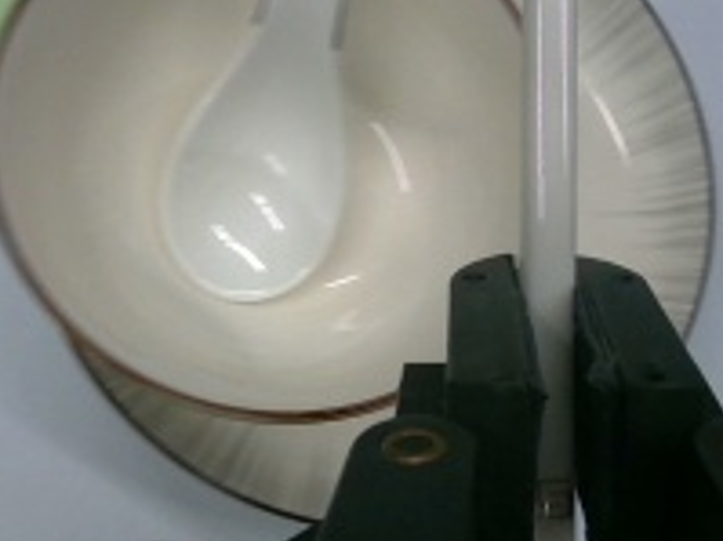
(1) Camera-to-pixel (96, 299) range? Use centimeters.
Solution: Approximately 17.4 centimeters.
(2) please estimate depth for the bowl located at (96, 78)
Use centimeters.
Solution: I'd estimate 18.3 centimeters.
(3) Depth reading at pixel (307, 255)? Use centimeters.
Solution: Close to 20.9 centimeters.
(4) Determine whether pixel (481, 401) is positioned at a distance of less than 10 centimeters from the camera.
Solution: Yes.
(5) Give me the range from the camera to pixel (485, 234). Use centimeters.
Solution: Depth: 20.4 centimeters.
